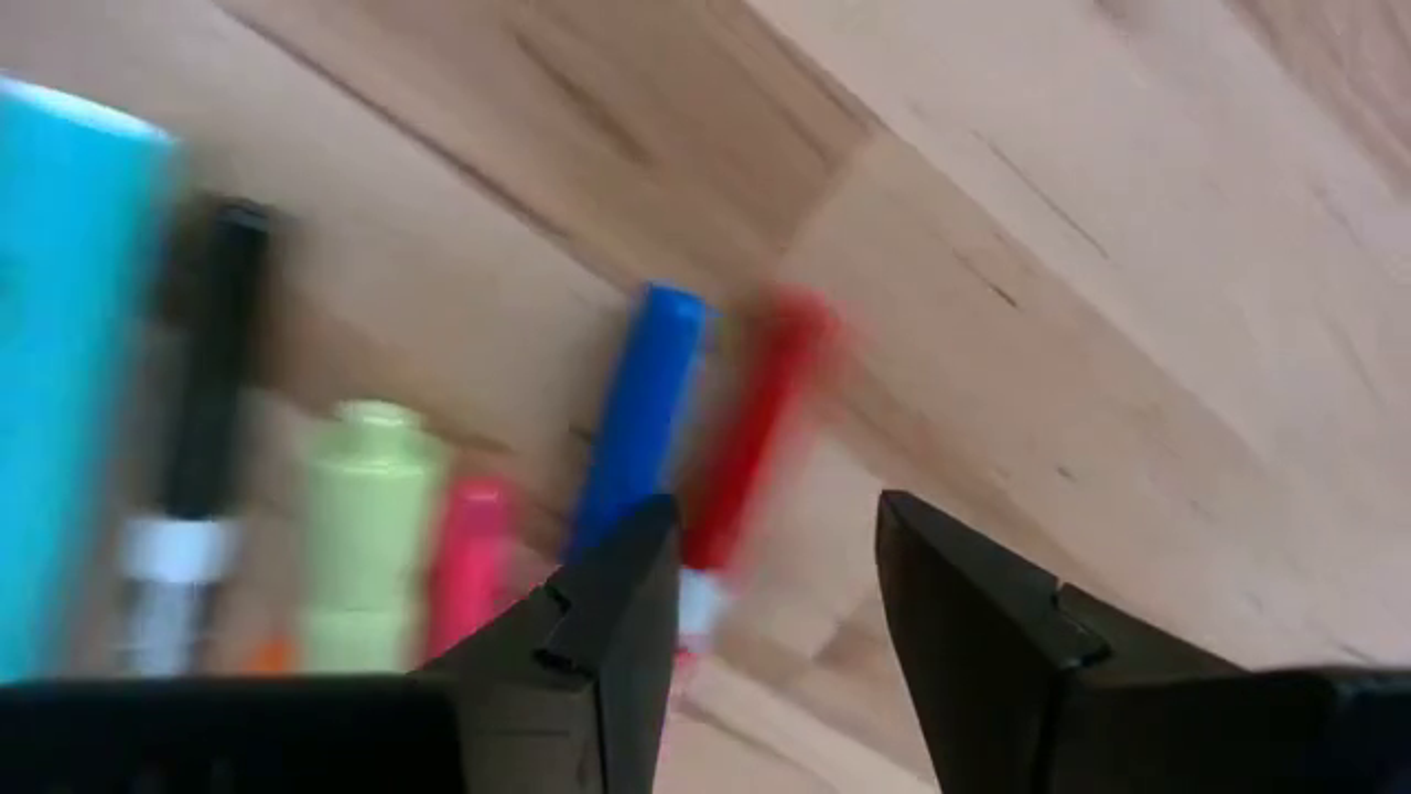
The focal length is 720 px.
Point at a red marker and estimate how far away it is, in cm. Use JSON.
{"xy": [472, 543], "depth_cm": 11.6}
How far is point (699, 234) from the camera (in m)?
0.112
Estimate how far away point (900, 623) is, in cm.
9.4
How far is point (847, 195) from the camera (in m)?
0.113
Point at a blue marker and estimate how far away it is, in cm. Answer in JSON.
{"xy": [644, 409], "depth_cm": 10.8}
